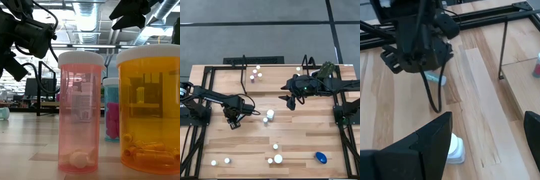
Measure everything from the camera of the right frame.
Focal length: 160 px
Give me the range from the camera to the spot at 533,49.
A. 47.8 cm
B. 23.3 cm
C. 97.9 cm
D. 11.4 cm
A

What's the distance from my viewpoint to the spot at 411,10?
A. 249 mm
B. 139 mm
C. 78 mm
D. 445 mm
A

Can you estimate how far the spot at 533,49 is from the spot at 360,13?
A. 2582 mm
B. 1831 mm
A

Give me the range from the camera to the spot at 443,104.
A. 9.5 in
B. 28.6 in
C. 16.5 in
C

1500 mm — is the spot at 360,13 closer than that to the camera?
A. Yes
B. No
B

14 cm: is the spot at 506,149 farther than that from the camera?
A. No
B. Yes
B

